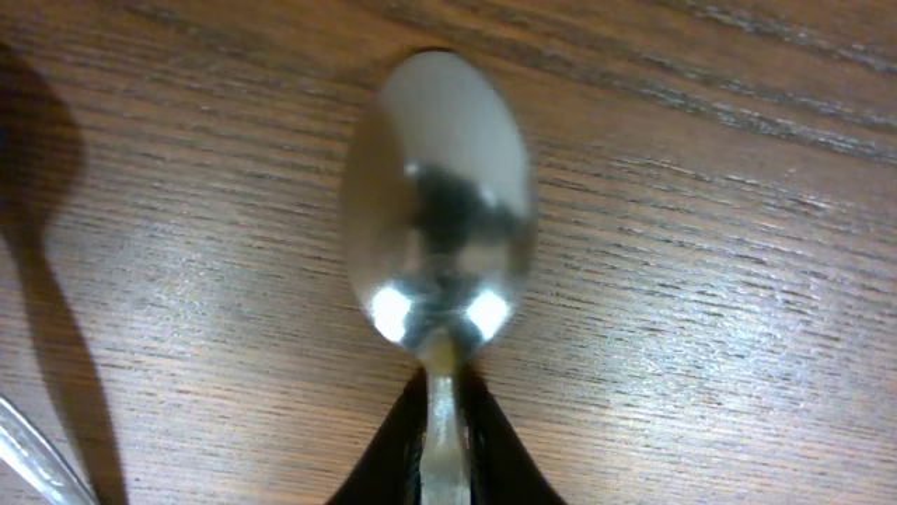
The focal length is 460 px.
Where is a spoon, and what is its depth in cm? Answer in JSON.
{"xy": [437, 195], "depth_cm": 7.0}
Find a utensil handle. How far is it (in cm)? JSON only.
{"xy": [440, 397], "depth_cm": 9.1}
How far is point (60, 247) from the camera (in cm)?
7.7
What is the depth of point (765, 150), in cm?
6.9
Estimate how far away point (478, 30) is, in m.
0.061
